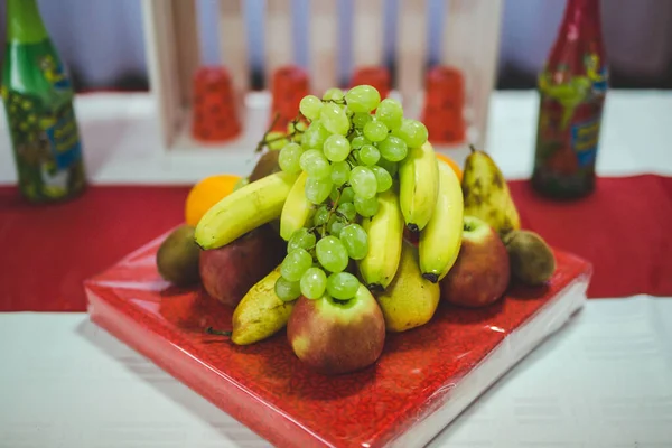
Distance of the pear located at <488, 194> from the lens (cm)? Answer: Roughly 107.2cm from the viewpoint.
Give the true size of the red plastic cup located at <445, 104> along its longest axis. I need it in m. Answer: Roughly 0.096m at its longest.
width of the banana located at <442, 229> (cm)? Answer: Just about 2.9cm.
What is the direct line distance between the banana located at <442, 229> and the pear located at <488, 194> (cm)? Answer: Just about 11.6cm.
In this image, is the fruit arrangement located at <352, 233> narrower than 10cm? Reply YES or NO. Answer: NO
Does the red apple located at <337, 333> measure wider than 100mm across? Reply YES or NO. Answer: NO
